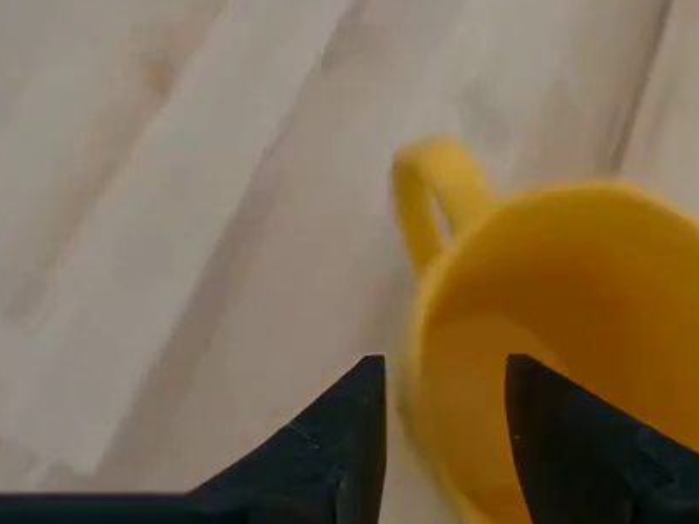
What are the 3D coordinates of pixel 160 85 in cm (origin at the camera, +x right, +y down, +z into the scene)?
(-7.4, -6.9, 22.7)

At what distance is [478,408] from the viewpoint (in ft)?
0.638

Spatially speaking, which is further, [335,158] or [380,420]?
[335,158]

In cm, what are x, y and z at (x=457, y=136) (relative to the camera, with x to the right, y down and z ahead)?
(4.6, -5.3, 23.2)

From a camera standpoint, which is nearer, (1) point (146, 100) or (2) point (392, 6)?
(1) point (146, 100)

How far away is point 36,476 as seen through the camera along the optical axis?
18.5cm

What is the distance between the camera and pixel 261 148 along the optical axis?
0.223m

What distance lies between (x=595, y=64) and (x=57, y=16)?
0.750 feet

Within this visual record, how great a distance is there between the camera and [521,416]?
0.300 ft

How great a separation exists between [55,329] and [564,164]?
0.206 m

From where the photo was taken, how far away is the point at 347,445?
0.222 ft

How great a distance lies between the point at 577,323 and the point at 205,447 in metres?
0.132

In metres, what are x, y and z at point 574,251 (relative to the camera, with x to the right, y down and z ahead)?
(0.063, -0.003, 0.151)

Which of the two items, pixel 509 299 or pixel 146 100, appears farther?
pixel 146 100

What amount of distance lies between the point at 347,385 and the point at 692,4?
28.6cm

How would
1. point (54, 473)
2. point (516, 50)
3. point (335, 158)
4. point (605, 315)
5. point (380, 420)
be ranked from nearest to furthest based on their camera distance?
point (380, 420) → point (605, 315) → point (54, 473) → point (335, 158) → point (516, 50)

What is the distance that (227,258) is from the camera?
210mm

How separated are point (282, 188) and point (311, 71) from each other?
0.176 feet

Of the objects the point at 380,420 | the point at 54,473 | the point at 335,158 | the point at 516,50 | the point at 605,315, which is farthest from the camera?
the point at 516,50

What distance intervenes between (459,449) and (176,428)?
0.098 meters

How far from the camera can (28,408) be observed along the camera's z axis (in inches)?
7.50

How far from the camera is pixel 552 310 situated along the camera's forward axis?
18.1cm

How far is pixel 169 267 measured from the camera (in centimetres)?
20.7
